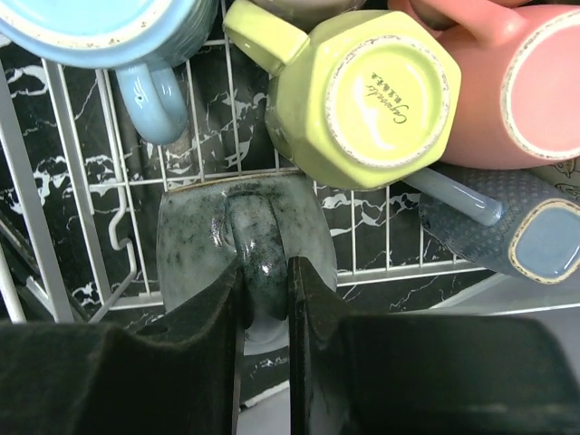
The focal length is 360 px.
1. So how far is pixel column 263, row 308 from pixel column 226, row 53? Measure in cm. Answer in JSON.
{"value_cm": 20.8}
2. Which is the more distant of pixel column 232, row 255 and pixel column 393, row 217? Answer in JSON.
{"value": "pixel column 393, row 217"}
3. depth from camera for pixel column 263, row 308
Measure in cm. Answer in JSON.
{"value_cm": 13.1}
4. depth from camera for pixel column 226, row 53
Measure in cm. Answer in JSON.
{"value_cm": 26.3}
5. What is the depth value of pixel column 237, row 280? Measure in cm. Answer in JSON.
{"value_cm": 11.1}
